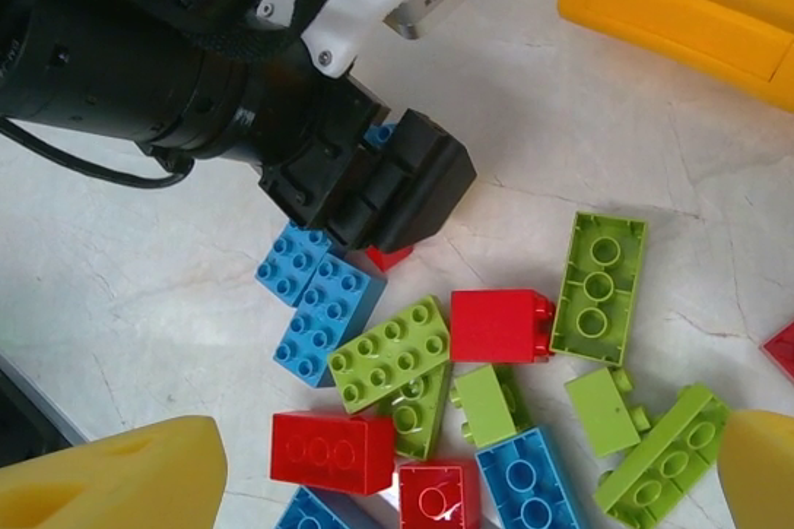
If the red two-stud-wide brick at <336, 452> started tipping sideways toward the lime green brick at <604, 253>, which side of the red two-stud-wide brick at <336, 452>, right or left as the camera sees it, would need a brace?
right
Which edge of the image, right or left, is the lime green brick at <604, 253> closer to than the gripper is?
right
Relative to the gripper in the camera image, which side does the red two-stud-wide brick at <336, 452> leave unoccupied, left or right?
right
